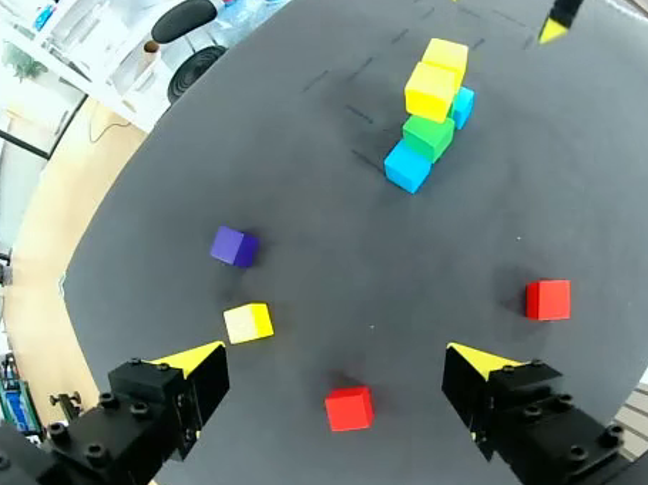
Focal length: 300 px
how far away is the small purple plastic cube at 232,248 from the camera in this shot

0.266 meters

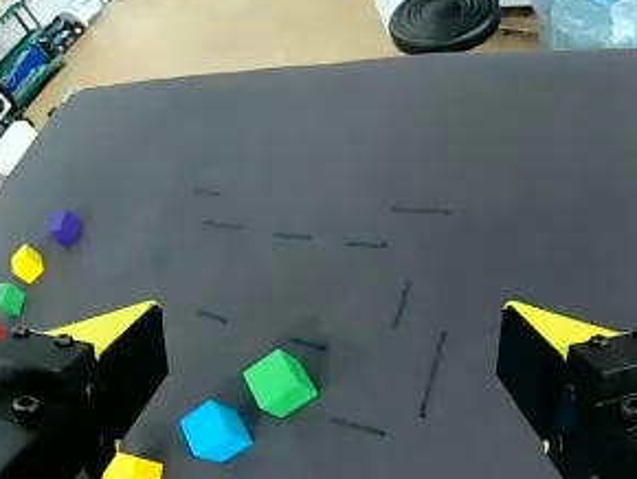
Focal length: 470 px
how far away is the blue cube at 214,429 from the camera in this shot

0.278 meters

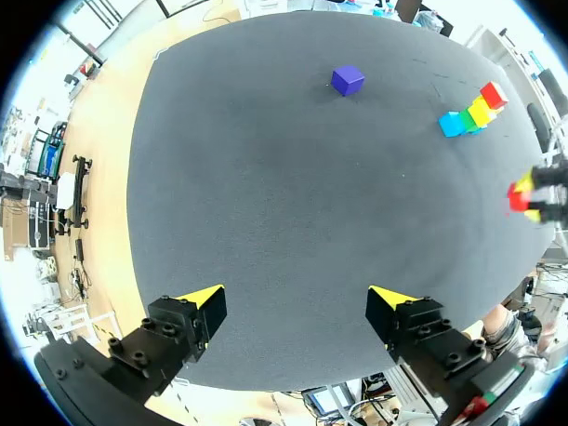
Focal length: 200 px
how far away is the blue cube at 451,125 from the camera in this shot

0.186 meters

